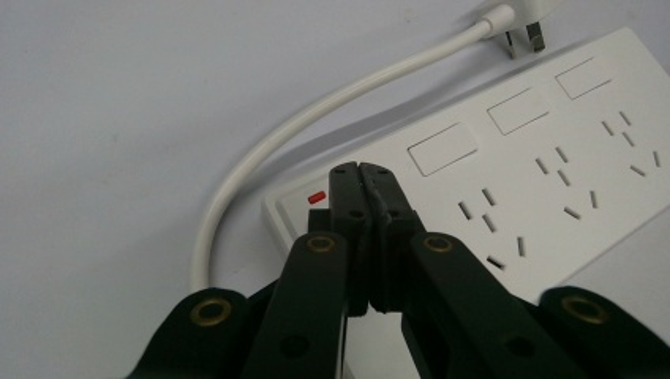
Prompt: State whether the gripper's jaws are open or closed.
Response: The gripper's jaws are closed, with their tips together.

Prompt: How far from the spot at (296,188) is the white power strip at (504,172) in meters?
Response: about 0.088 m

Prompt: Determine the distance from the spot at (57,270) to the spot at (476,206). In meters, please.
Response: about 0.167 m

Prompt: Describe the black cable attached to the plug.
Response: The cable attached to the plug is white, not black.

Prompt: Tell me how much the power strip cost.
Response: I can't tell the power strip's price from the photo.

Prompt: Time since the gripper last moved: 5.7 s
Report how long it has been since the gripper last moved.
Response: 5.7 seconds

Prompt: Which one is less deep in the scene, the white power strip at (504,172) or the spot at (637,56)?
Response: the white power strip at (504,172)

